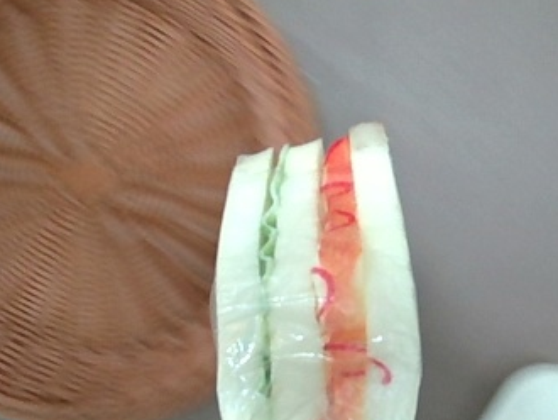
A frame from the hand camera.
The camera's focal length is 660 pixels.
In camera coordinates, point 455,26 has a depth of 40.1 centimeters.
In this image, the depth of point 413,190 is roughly 41.0 centimeters.
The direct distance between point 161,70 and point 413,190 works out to 16.9 centimeters.
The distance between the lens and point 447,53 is 40.3 centimeters.
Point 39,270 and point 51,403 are 8.7 centimeters apart.
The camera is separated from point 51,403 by 40.6 centimeters.
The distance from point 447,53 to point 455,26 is 1.6 centimeters.
